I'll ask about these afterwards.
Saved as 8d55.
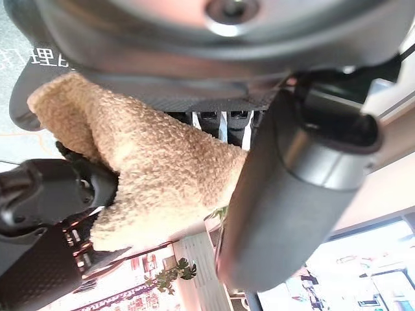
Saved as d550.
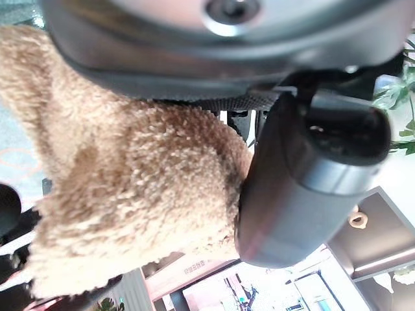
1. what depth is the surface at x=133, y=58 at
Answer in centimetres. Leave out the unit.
5.2
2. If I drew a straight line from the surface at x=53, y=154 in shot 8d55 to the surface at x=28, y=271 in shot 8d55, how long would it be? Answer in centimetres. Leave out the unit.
41.6
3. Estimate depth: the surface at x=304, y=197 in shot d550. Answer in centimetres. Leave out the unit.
6.0
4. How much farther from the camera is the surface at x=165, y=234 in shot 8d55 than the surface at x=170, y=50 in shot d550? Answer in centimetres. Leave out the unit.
6.2
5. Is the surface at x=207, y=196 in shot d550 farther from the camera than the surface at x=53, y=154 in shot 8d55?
nope
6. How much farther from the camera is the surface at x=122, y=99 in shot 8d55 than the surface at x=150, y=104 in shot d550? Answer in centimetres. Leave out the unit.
3.4
